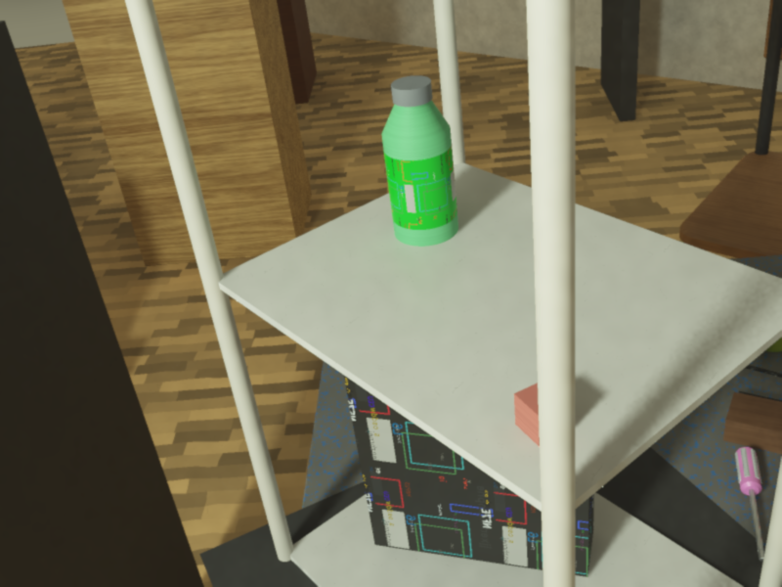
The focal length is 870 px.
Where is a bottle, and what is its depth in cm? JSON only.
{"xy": [419, 165], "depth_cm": 65.9}
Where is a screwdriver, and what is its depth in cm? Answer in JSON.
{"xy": [751, 487], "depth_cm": 85.4}
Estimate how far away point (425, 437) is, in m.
0.756
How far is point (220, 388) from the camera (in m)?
2.179
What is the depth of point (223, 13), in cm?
230.7
